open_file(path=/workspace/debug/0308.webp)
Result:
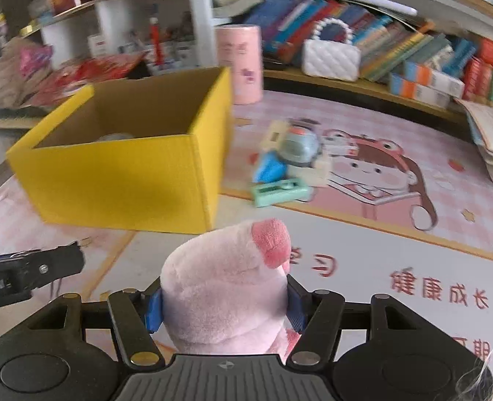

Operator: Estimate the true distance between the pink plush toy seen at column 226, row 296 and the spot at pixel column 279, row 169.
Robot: It comes to 23.0 cm.
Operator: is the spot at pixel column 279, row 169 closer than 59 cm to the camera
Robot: yes
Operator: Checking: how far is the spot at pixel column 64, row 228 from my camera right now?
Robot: 29.3 cm or so.
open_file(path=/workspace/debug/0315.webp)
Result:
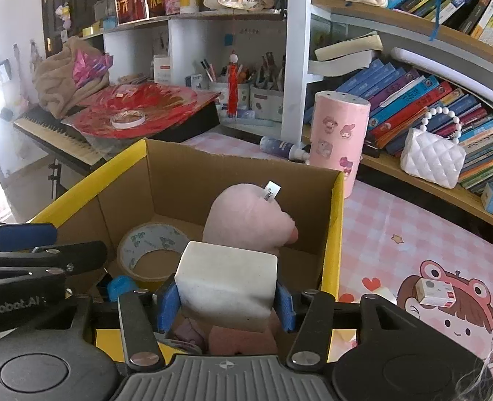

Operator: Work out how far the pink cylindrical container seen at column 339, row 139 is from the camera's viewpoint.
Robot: I'd estimate 37.9 cm.
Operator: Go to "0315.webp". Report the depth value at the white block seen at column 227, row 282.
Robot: 11.8 cm or so.
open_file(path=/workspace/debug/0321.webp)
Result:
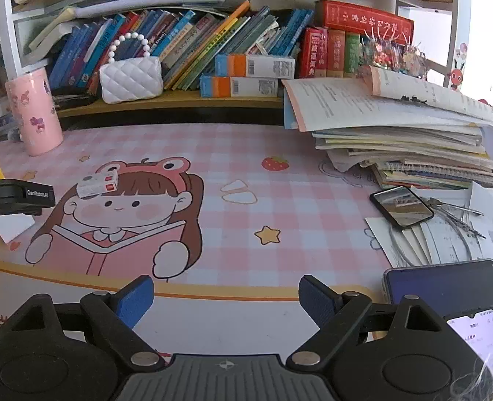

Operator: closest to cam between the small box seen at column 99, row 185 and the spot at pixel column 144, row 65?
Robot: The small box seen at column 99, row 185 is nearer.
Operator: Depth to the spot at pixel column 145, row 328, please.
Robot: 18.4 cm from the camera.
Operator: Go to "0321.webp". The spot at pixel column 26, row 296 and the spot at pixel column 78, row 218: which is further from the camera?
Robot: The spot at pixel column 78, row 218 is farther.
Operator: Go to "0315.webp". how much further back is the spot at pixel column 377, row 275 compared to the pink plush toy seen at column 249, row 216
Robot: Close to 7.1 cm.
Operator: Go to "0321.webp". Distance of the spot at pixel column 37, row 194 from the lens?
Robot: Close to 19.6 cm.
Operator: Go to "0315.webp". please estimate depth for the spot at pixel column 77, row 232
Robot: About 23.1 cm from the camera.
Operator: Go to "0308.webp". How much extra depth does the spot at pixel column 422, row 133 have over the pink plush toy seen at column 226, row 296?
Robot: Estimated 36.0 cm.
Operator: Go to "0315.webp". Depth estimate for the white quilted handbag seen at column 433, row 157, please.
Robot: It's about 40.8 cm away.
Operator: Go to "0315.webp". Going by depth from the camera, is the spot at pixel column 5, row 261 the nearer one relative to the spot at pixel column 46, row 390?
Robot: no
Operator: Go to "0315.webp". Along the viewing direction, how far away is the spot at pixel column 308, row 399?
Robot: About 4.2 cm.
